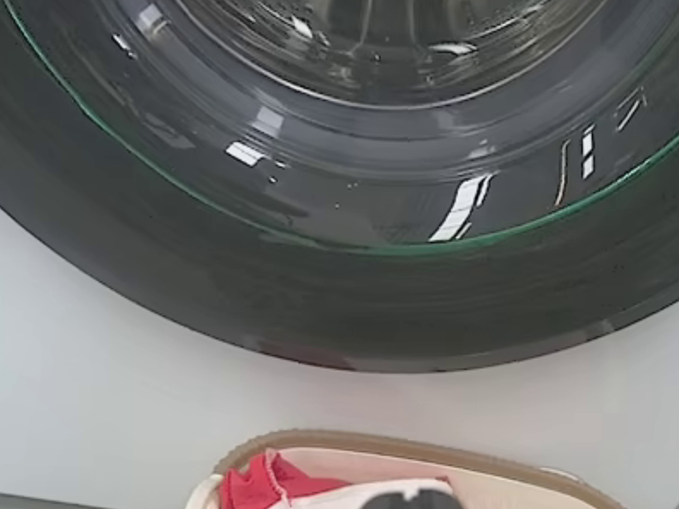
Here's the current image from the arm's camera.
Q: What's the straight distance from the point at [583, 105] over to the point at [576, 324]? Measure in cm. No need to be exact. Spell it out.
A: Eleven centimetres.
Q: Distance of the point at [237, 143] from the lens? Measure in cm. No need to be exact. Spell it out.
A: Forty-seven centimetres.
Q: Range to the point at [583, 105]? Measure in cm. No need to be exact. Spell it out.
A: Forty-five centimetres.
